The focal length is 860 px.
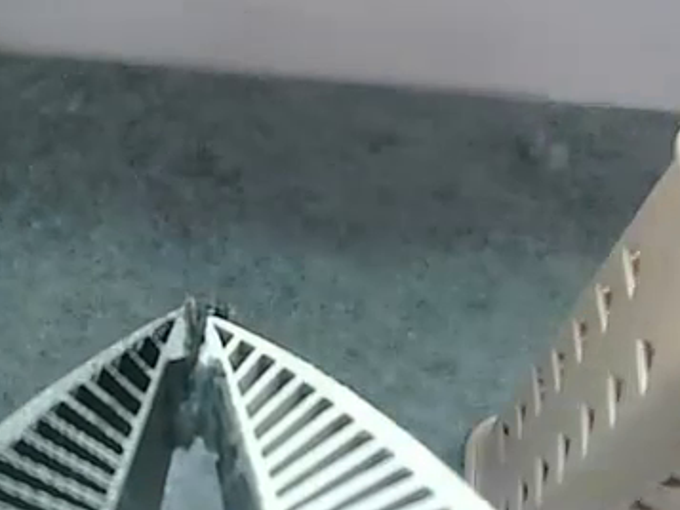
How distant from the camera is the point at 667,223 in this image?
20.2 cm

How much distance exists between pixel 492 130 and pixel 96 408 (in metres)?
0.348

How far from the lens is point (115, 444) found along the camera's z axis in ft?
0.333

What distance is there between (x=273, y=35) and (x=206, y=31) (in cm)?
3.2

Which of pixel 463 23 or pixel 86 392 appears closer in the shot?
pixel 86 392

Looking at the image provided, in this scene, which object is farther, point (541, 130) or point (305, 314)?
point (541, 130)

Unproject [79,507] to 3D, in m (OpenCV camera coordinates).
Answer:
(-0.027, 0.027, 0.090)

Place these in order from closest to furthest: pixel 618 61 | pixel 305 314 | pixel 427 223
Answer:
pixel 305 314, pixel 427 223, pixel 618 61

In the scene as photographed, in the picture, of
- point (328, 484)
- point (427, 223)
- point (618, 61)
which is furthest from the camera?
point (618, 61)

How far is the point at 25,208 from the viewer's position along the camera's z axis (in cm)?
34.8

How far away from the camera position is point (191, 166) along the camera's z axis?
0.380 metres

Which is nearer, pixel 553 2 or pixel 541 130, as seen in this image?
pixel 553 2

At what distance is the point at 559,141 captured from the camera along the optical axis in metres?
0.429

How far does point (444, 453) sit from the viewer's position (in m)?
0.314

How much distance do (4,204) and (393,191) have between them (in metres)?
0.170

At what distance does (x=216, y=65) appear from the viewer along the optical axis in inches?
16.37

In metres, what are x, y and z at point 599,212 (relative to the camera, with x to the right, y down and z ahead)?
(0.116, -0.020, 0.405)

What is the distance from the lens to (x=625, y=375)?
0.676ft

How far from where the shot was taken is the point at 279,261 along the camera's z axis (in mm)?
354

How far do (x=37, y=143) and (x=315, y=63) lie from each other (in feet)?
0.456

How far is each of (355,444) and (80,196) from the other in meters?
0.284

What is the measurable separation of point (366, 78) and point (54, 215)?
169 millimetres

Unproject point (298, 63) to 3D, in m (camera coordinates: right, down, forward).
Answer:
(-0.020, -0.094, 0.417)
